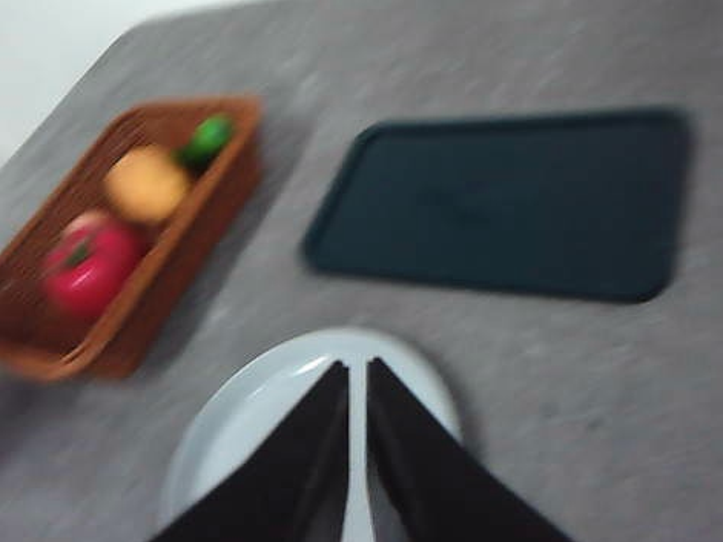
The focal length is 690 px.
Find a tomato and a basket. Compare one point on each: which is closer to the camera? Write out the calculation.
Tomato: at (99, 252), depth ≈ 53.7 cm
Basket: at (6, 321), depth ≈ 60.7 cm
Depths: 53.7 < 60.7
Answer: tomato
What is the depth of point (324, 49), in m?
0.752
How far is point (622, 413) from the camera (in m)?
0.362
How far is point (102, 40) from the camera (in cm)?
108.5
